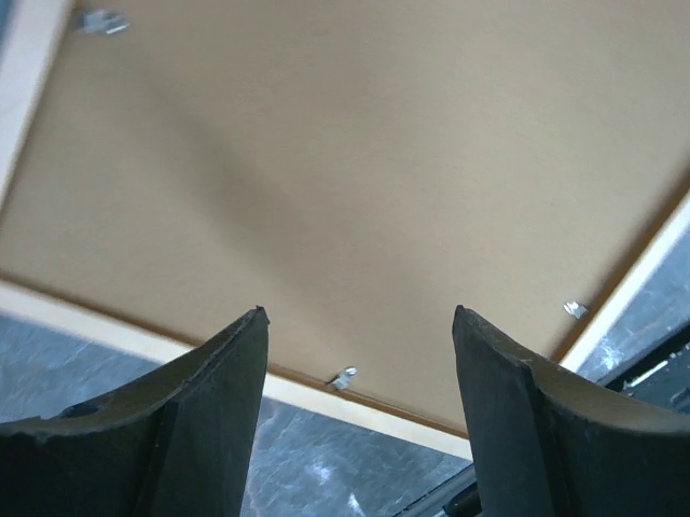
From the end effector fingertips to the small metal clip at pixel (113,21) it is 165 mm.
